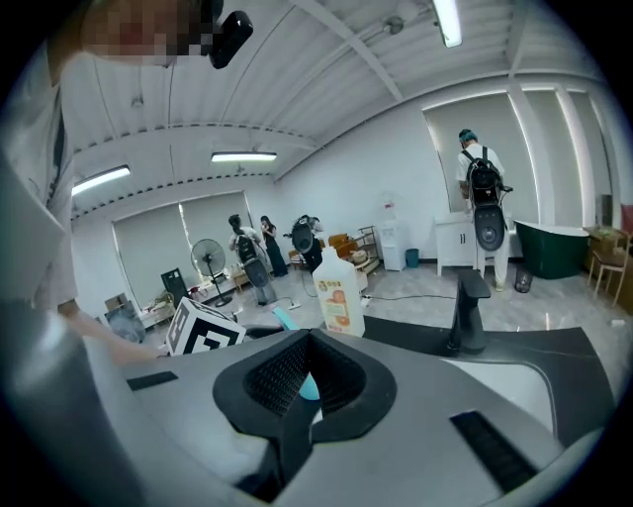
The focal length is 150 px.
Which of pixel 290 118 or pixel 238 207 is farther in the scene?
pixel 238 207

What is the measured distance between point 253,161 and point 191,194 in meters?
1.577

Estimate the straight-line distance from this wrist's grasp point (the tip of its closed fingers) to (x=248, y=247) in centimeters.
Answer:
221.0

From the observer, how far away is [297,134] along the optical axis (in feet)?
7.532

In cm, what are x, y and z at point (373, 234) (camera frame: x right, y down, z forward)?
(105.4, -36.5, 265.1)

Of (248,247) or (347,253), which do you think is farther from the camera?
(347,253)

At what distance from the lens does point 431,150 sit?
1.623 meters

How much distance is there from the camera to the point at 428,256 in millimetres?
2185

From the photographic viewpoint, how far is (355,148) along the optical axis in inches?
93.13

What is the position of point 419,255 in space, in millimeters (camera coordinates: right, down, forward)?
(1789, 36, 2288)

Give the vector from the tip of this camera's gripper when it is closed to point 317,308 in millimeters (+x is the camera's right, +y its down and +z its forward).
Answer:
(29, 685, 1848)

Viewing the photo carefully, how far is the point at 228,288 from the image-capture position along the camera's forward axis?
326.1 centimetres

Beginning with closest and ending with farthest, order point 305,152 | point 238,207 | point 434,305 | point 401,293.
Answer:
point 434,305 → point 401,293 → point 305,152 → point 238,207

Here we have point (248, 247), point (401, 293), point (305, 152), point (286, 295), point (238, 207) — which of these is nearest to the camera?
point (401, 293)

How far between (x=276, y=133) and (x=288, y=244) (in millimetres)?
2856

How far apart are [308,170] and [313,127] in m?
1.079

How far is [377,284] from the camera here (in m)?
2.087

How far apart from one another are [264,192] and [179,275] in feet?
9.370

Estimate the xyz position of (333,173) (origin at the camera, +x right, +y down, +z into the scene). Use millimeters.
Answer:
(359, -1651, 2854)

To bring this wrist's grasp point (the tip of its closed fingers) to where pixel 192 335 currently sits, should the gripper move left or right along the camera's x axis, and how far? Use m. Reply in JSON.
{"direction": "left", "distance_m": 0.132}

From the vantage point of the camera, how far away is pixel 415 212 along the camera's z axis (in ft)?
6.953

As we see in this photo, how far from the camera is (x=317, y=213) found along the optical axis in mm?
3464

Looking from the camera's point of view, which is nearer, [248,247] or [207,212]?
[248,247]

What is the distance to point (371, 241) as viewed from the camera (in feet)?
9.116

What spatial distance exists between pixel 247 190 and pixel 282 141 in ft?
5.977

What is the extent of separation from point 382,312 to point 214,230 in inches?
145.91

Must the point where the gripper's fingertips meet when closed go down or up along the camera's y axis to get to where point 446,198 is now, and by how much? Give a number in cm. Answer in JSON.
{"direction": "up", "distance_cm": 87.9}
